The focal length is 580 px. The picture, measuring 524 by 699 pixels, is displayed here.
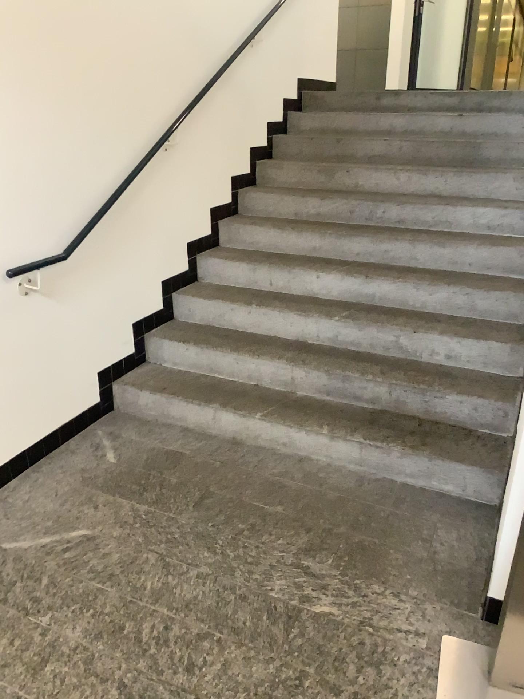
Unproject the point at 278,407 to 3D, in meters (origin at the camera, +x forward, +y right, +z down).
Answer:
(2.79, 0.08, 0.31)

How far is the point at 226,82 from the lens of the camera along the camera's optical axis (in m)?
3.67

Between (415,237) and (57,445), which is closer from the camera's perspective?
(57,445)

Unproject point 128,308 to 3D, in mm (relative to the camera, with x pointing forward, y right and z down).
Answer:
(3105, -707, -177)

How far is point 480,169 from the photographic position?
371cm

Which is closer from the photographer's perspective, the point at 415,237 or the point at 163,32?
the point at 163,32

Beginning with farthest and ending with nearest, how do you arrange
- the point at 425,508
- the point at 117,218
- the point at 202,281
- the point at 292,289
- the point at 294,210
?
the point at 294,210
the point at 202,281
the point at 292,289
the point at 117,218
the point at 425,508

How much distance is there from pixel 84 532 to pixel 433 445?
4.78 ft

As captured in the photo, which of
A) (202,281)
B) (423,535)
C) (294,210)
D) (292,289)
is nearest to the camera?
(423,535)

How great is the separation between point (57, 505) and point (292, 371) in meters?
1.24

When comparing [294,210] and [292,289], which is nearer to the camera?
[292,289]

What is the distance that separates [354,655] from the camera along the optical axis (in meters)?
1.70

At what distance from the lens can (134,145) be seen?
2.89 meters

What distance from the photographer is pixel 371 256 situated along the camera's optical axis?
134 inches

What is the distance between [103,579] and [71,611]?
0.15 meters

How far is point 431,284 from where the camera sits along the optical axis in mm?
3172

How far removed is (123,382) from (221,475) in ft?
2.77

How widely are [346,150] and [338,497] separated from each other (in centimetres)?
279

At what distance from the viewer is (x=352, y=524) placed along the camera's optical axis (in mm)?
2229

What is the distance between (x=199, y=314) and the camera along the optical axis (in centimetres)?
329

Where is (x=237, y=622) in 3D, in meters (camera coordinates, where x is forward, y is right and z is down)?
(1.80, -0.07, 0.86)

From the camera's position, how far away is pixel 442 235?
3406mm

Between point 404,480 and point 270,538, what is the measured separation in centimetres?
66
